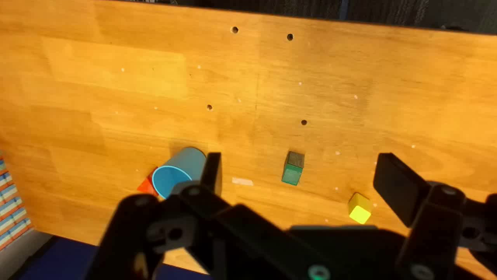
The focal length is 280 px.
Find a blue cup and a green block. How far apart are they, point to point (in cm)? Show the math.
Blue cup: pixel (181, 168), depth ~ 46.3 cm
Green block: pixel (294, 162), depth ~ 47.3 cm
Difference across the image ~ 18.4 cm
Depth difference = 47.3 - 46.3 = 1.0 cm
Total distance = sqrt(difference across the image**2 + depth difference**2) = sqrt(18.4**2 + 1.0**2) = 18.4 cm
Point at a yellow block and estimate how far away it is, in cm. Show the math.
Position in the image: (359, 203)
Edge pixels: (349, 202), (370, 215)
Size in the image = sqrt((370 - 349)**2 + (215 - 202)**2) = 25 px
True size ~ 4.1 cm
Distance = focal length * true size / size in the image = 280 * 4.1 / 25 = 45.9 cm
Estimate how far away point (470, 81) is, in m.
0.379
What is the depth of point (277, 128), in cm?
47.9
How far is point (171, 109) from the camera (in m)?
0.510
